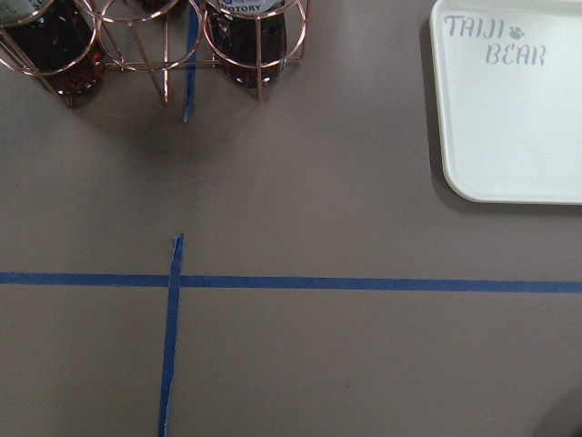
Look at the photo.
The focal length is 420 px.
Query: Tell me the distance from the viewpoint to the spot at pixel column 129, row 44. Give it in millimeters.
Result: 412 mm
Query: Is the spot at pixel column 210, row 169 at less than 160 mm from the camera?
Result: nope
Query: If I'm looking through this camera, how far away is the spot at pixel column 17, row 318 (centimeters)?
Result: 34.6 cm
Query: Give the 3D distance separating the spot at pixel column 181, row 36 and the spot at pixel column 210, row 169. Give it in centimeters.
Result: 14.3 cm
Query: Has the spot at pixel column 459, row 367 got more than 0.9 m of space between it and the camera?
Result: nope
